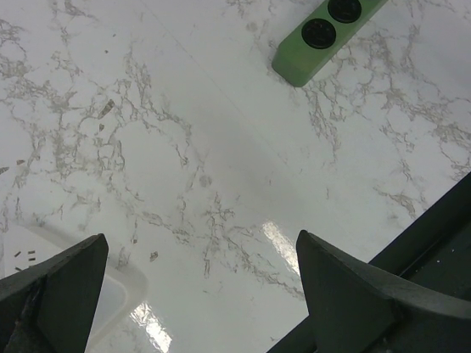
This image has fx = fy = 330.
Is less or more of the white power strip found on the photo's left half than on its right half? more
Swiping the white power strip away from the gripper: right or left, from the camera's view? left
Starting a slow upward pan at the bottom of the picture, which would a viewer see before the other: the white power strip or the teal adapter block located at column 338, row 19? the white power strip
